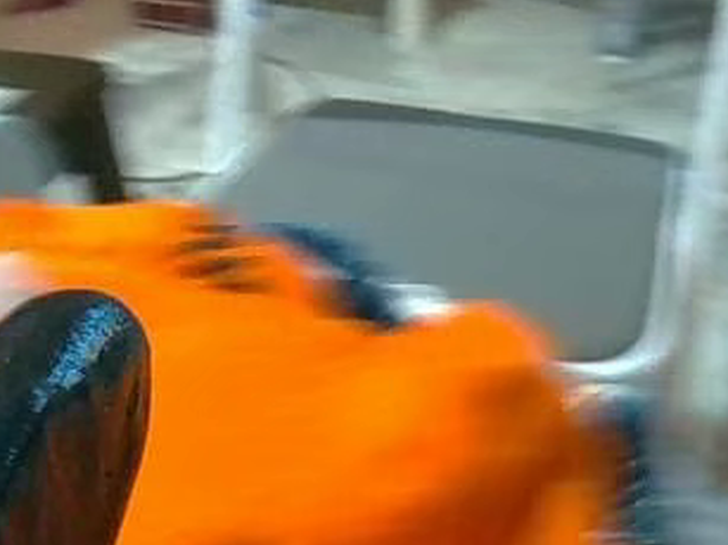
From the look of it, pixel (567,188) is 814 mm from the camera.
From the look of it, pixel (544,486) is 182 mm from the camera.
From the look of it, pixel (458,186) is 813 mm from the camera.
From the look of it, pixel (24,252) is 263 mm from the camera.
From the look of it, pixel (15,510) is 67 mm from the camera.
From the look of it, pixel (480,472) is 170 mm from the camera.
